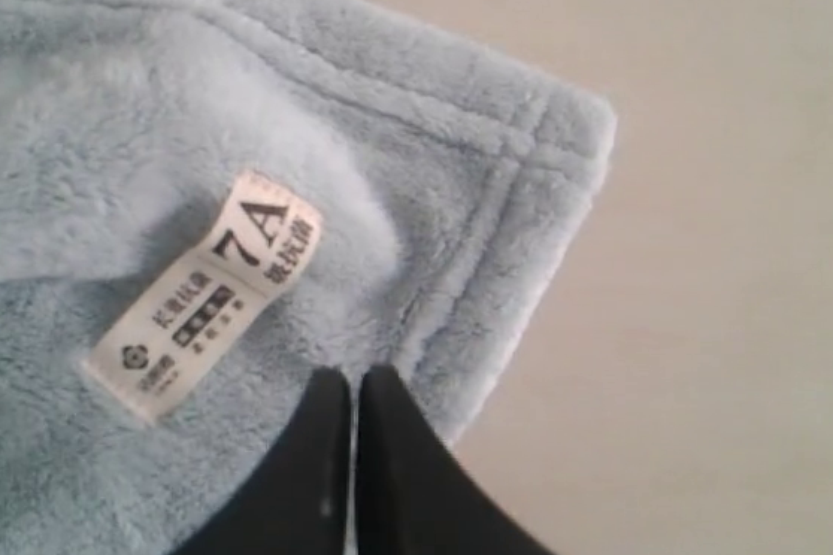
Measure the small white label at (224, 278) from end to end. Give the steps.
True span ≈ 5.4 cm
Opposite edges: (122, 400), (295, 195)
Span in pixels = √((295 - 122)² + (400 - 195)²) = 268 px
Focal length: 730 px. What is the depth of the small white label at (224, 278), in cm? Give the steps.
Distance = focal length × true span / span in pixels = 730 × 5.4 / 268 = 14.7 cm
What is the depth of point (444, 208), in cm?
15.7
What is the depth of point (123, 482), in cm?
14.8
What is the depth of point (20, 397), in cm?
14.7
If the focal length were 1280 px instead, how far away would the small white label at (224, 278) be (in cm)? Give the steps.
Distance = focal length × true span / span in pixels = 1280 × 5.4 / 268 = 25.8 cm
